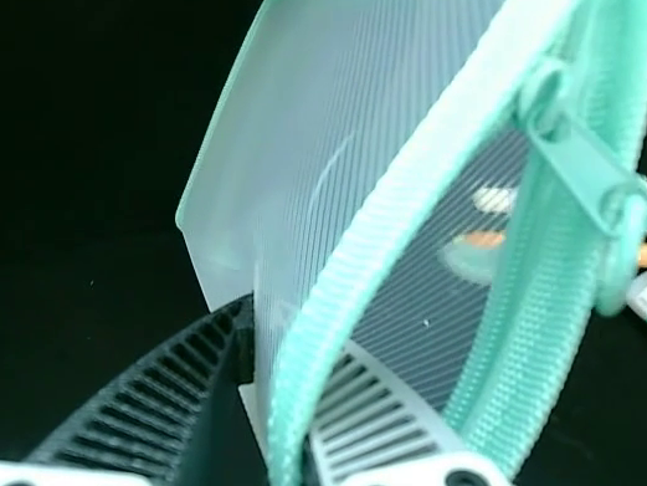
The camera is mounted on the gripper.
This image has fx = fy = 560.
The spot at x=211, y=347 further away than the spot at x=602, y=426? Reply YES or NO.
NO
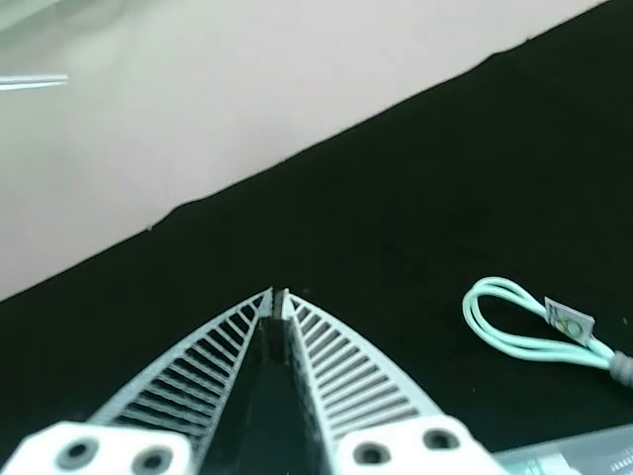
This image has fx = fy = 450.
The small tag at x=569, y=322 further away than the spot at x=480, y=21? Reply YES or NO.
NO
